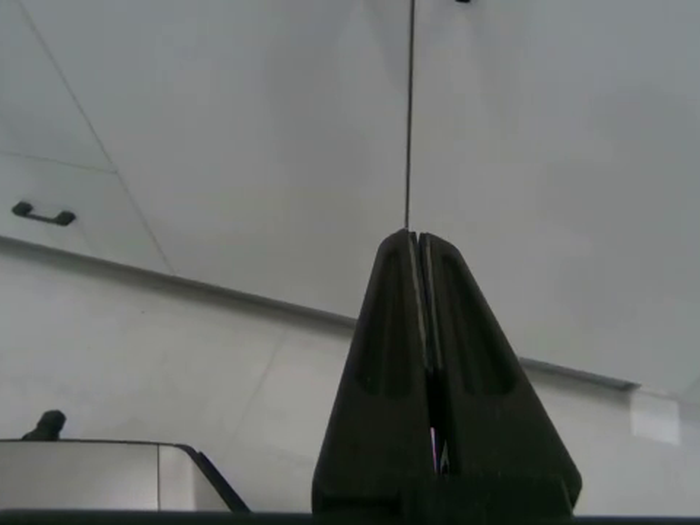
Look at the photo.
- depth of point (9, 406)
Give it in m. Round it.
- Approximately 0.80 m
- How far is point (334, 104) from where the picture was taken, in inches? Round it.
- Approximately 19 in
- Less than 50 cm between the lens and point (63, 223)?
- No
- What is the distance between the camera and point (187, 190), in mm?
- Approximately 638 mm
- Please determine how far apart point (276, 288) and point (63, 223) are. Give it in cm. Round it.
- Approximately 34 cm
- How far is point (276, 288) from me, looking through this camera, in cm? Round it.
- Approximately 76 cm
